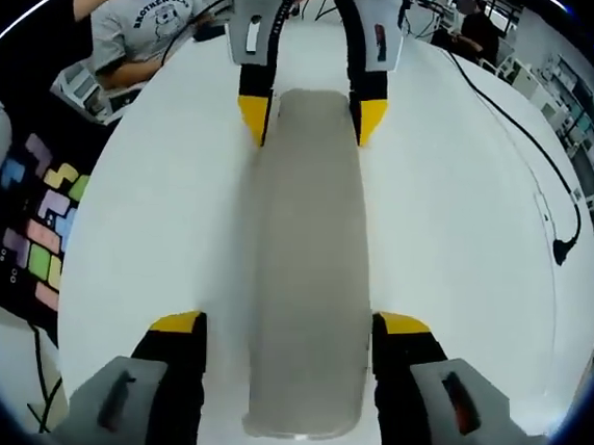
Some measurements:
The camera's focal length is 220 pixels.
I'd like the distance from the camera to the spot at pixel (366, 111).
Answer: The spot at pixel (366, 111) sits about 13.7cm away.
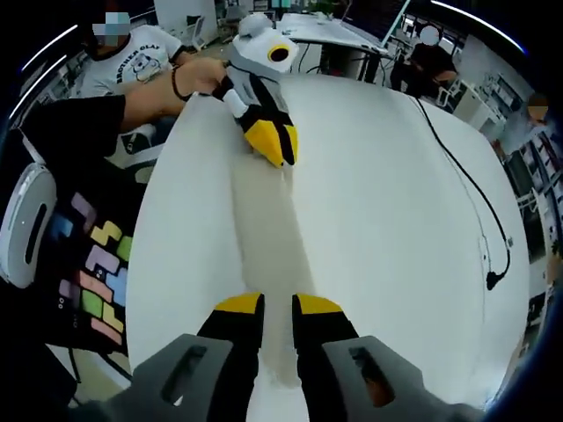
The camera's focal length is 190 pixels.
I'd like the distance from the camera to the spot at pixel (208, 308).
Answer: The spot at pixel (208, 308) sits about 16.1cm away.
